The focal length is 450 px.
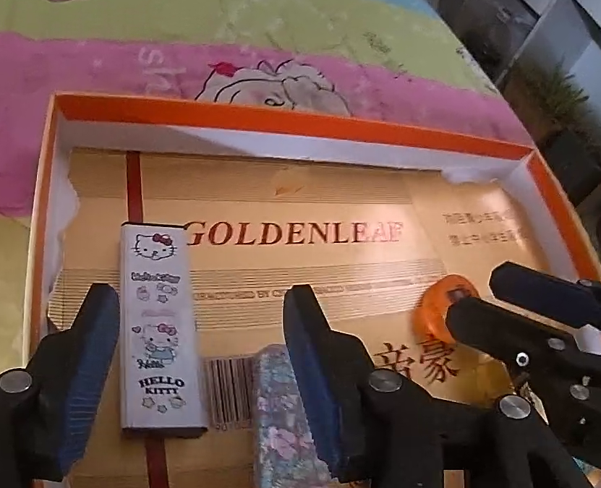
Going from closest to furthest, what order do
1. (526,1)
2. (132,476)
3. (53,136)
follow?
(132,476) → (53,136) → (526,1)

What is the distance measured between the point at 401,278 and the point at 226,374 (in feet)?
0.322

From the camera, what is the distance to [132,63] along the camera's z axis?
0.220m

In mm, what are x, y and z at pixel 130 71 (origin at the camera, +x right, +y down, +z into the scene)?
(-90, -93, 216)

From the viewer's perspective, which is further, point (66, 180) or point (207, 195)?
point (207, 195)

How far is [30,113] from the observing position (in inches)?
6.87

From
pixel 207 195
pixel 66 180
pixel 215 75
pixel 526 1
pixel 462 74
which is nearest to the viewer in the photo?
pixel 66 180

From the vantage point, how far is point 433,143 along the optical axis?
24.4cm

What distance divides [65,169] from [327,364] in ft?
0.454

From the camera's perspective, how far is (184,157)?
196 millimetres

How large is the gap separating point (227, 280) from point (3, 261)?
0.288 feet

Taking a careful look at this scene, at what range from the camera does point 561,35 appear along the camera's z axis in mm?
1199

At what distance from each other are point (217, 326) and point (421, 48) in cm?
33.2

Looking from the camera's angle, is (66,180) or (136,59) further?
(136,59)

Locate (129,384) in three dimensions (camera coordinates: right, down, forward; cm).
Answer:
(-4.8, 4.3, 12.1)

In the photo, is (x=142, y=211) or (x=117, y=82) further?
(x=117, y=82)

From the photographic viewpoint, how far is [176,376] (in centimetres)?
12.9

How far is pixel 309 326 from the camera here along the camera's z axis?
0.348ft

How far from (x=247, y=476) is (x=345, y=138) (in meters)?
0.159

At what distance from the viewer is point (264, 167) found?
21.2 centimetres

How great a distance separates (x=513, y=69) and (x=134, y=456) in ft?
4.963

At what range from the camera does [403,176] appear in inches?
9.96

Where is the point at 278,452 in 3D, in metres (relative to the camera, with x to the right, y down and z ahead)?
(-0.004, 0.064, 0.128)
